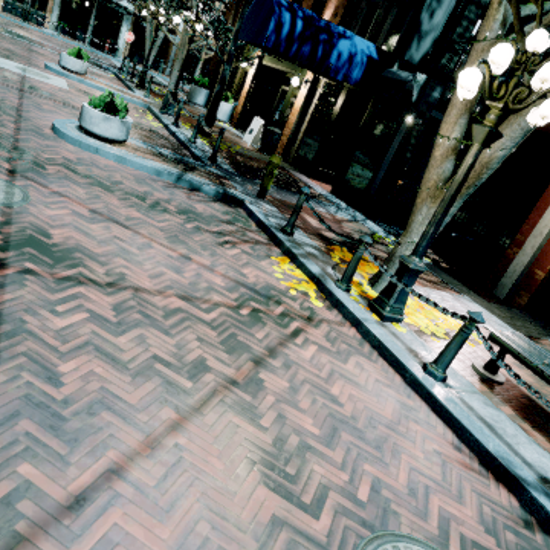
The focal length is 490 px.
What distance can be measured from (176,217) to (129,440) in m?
5.02

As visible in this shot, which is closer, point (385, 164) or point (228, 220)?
point (228, 220)

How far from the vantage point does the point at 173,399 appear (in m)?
3.60

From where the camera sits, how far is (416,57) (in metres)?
12.6

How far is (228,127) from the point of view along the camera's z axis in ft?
70.4

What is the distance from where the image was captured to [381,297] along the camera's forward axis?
266 inches

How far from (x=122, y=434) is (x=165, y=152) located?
9.14m

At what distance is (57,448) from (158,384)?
1030mm

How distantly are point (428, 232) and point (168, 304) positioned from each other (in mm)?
3457

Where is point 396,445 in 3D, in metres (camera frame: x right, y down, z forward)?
(1.04, 1.49, 4.31)

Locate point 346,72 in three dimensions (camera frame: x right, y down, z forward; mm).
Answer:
(1847, -5424, 13618)

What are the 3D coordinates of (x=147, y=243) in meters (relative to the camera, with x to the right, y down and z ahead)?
(-1.66, -0.39, 6.17)

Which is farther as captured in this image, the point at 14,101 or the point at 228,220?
the point at 14,101

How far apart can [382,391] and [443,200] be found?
2603mm

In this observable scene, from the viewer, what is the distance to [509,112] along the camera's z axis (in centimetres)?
590

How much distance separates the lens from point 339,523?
125 inches

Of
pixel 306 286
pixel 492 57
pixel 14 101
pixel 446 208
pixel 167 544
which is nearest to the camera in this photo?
pixel 167 544

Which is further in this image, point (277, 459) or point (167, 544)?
point (277, 459)

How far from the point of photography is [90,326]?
4005 mm

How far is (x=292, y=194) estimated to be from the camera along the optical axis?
12.6 m

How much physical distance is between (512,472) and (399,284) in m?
2.56

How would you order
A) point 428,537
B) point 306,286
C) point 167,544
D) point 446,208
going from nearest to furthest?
point 167,544 < point 428,537 < point 446,208 < point 306,286

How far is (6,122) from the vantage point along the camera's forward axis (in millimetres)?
8679
